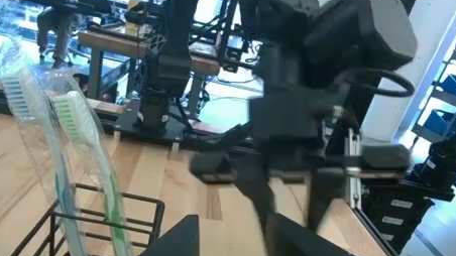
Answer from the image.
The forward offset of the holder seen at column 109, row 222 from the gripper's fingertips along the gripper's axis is 93 millimeters.
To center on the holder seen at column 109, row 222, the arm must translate left.
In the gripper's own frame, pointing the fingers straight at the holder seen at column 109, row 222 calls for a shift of 75 millimeters left and 51 millimeters down.
